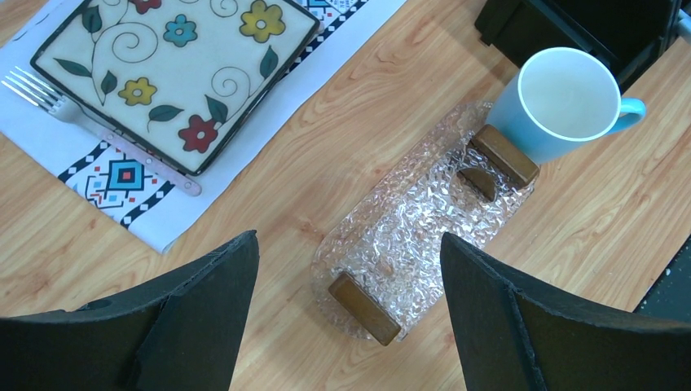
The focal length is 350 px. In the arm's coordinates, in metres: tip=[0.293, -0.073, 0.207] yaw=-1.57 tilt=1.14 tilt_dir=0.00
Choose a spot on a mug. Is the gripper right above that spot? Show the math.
Mug: pixel (560, 106)
Where the gripper would land: (347, 262)
Gap right in the image ≈ 0.193 m
Gap up in the image ≈ 0.144 m
Image right, in the arm's axes = (cos(yaw), sin(yaw)) = (cos(-1.57), sin(-1.57)) = (0.001, -1.000)
Image up, in the arm's axes = (-sin(yaw), cos(yaw)) = (1.000, 0.001)
Move = gap right × image right + gap up × image up = 0.193 × (0.001, -1.000) + 0.144 × (1.000, 0.001) = (0.144, -0.193) m
Target = tip + move = (0.293, -0.073) + (0.144, -0.193) = (0.437, -0.266) m
Length of the move = √(0.144² + (-0.193)²) = 0.241 m
Lined up (within 0.02 m)? 0.241 ≥ 0.02, so no
